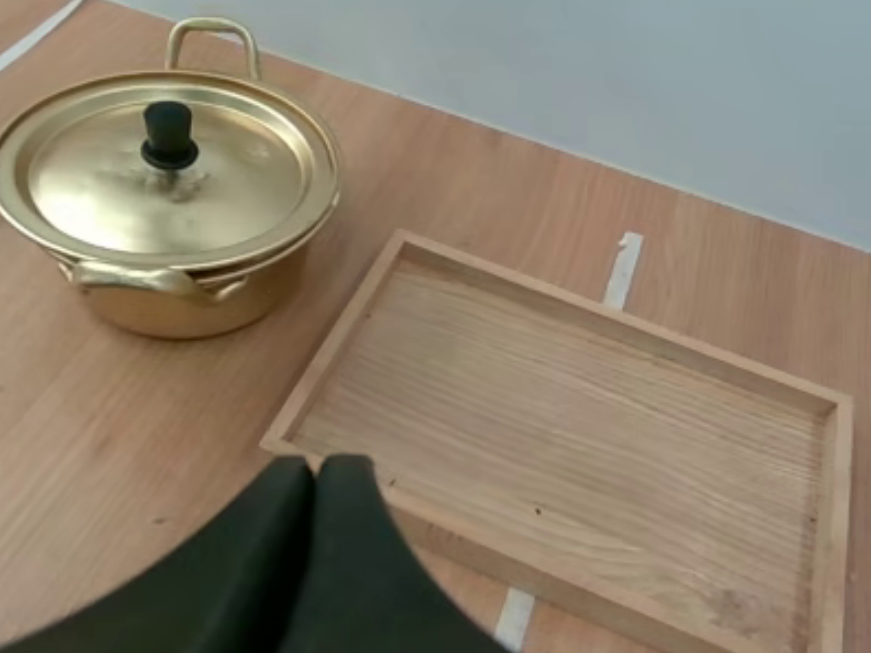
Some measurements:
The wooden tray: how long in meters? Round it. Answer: 0.26
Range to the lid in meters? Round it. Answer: 0.42
